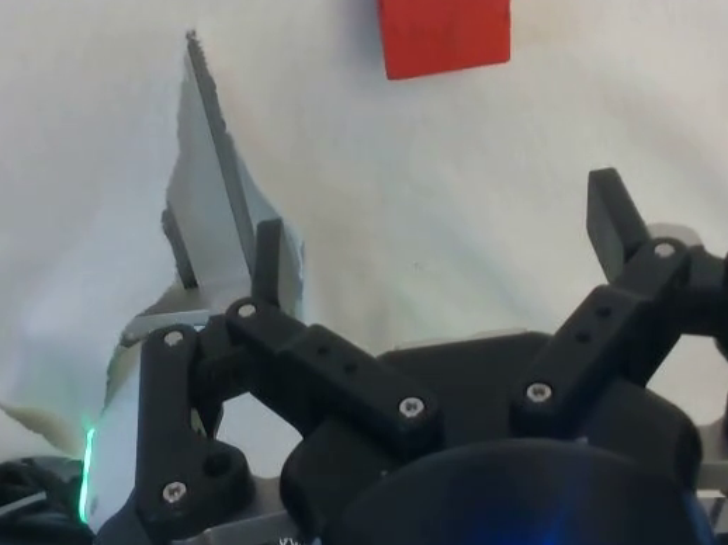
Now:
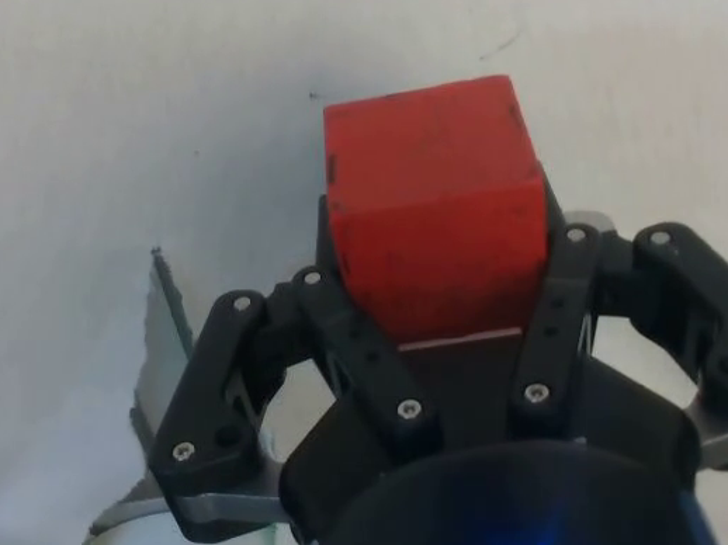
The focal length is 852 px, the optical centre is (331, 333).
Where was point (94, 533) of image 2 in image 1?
[125, 344]
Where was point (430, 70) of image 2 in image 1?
out of view
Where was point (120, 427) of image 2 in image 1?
[149, 232]
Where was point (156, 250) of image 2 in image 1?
[191, 34]
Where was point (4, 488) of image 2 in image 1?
[37, 294]
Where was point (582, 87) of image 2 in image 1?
out of view
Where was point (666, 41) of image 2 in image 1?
out of view
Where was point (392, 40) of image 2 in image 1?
out of view
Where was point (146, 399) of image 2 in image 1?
[177, 206]
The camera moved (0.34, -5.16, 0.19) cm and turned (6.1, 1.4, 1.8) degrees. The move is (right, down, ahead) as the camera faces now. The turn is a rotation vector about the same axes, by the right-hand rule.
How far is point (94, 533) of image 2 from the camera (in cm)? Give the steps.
Match in image 1: (125, 344)
Lens distortion: small
Without the rotation = (125, 344) rotated by (-6.1, -1.4, -1.8) degrees = (103, 442)
Disparity in y = 442 − 533 = -91 px
Pixels from centre = 442 − 333 = 109 px
Depth = (focal length × move down − pixels from centre × move ahead) / disparity = (852 × (-5.16) − 109 × 0.19) / (-91) = (-4396.32 − 20.71) / (-91) = -4417.03 / (-91) = 48.5 cm
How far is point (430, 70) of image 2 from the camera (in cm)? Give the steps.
Match in image 1: out of view, so can't triangulate
Depth ≈ 33.6 cm
